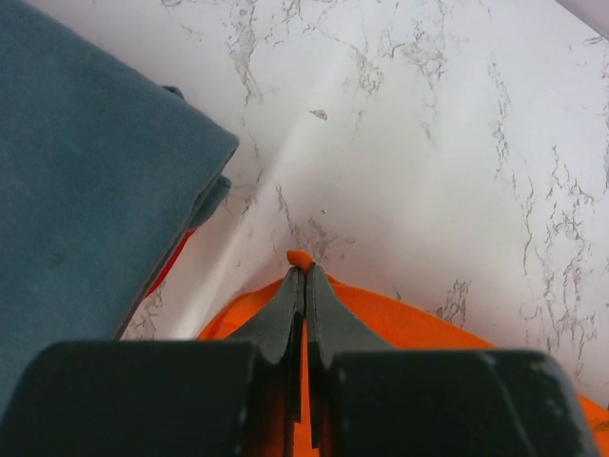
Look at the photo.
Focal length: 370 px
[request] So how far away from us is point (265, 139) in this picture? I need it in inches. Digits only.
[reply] 9.1
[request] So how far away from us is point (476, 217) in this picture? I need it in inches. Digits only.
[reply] 10.2
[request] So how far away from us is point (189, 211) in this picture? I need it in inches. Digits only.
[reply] 4.8
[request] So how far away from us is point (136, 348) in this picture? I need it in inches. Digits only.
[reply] 1.3
